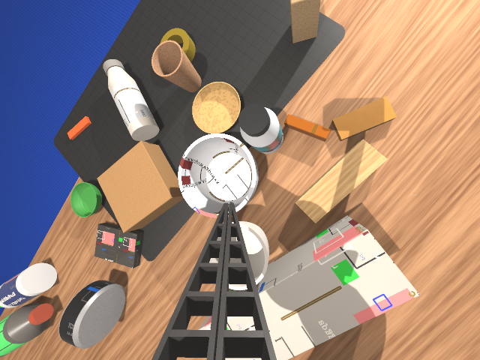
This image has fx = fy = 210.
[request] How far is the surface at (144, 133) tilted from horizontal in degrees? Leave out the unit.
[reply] 90
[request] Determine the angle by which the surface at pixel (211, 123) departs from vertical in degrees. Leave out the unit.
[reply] 90
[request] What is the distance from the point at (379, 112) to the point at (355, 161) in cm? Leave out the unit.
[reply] 6.6
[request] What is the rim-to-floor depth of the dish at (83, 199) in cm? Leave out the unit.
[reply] 1.4
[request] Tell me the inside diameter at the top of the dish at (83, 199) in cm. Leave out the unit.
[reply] 5.9
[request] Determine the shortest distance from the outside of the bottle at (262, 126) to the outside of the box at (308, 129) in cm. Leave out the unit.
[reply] 0.6
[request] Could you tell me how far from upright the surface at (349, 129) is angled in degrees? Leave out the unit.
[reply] 90
